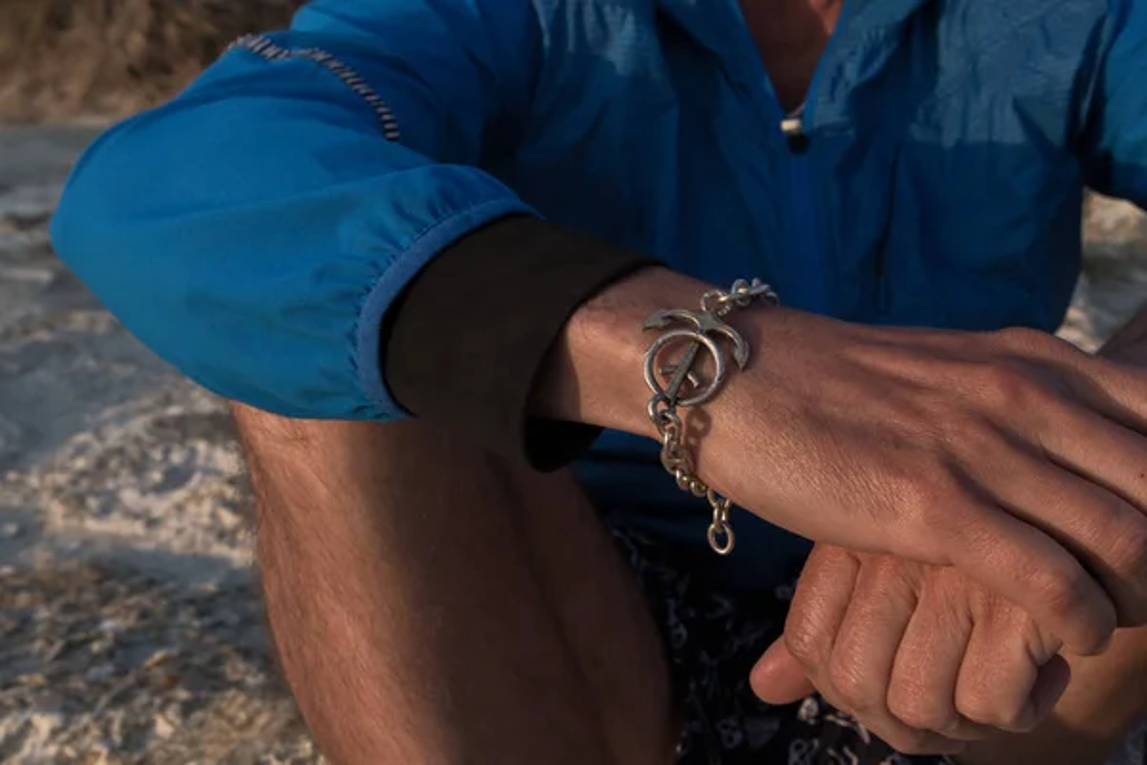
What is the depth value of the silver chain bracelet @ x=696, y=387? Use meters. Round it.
0.84
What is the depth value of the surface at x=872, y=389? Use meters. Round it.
0.83
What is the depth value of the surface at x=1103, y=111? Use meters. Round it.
1.13
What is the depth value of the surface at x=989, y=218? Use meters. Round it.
1.14
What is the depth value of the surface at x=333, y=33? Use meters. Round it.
1.02
